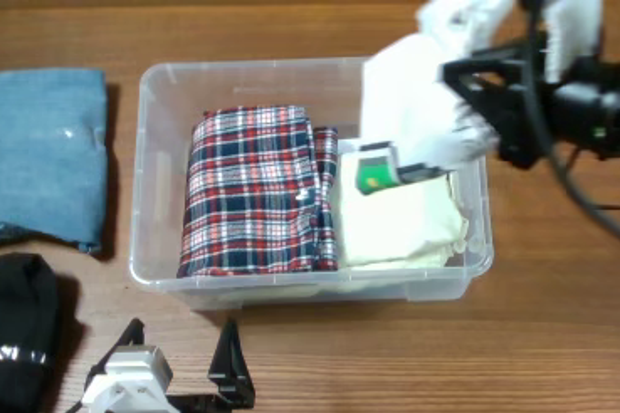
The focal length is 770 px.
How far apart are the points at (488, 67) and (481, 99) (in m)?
0.034
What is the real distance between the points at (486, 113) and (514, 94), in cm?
7.3
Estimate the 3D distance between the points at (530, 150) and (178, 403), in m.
0.380
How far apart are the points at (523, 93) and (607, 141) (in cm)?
6.7
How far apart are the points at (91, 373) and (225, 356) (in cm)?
12.7
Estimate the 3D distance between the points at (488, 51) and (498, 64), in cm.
3.4
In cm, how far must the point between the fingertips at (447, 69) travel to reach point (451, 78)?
0.9
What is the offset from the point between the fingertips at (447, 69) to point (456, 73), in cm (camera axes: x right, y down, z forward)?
0.6, 0.6, -1.2
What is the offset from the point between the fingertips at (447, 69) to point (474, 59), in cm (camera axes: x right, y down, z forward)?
1.7, 0.3, -3.5
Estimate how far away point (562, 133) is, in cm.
52.3
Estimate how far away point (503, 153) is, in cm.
53.9
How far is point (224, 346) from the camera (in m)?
0.710
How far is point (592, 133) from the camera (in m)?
0.506
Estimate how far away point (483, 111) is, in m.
0.570
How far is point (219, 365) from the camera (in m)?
0.694
